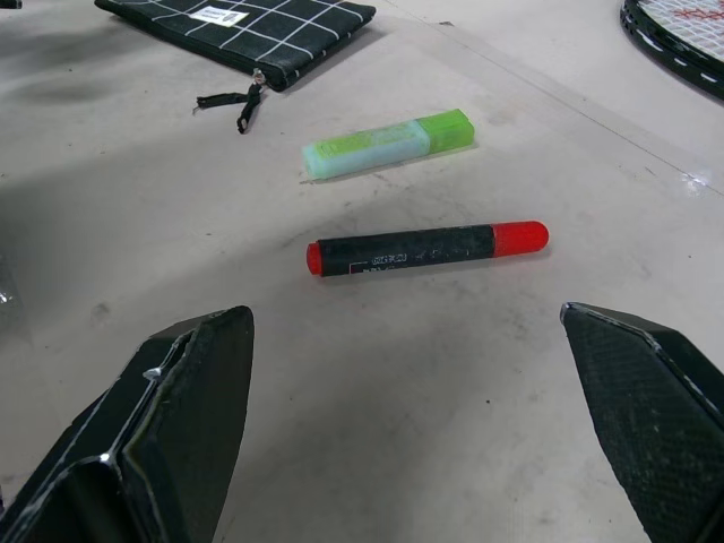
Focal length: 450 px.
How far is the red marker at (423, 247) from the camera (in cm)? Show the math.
Actual size ≈ 11.8 cm
Opposite edges: (306, 260), (547, 235)
Size in the image = sqrt((547 - 306)^2 + (260 - 235)^2) = 242 px
Distance = focal length * actual size / size in the image = 450 * 11.8 / 242 = 21.9 cm
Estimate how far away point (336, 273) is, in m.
0.208
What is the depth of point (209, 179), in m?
0.250
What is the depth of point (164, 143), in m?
0.270
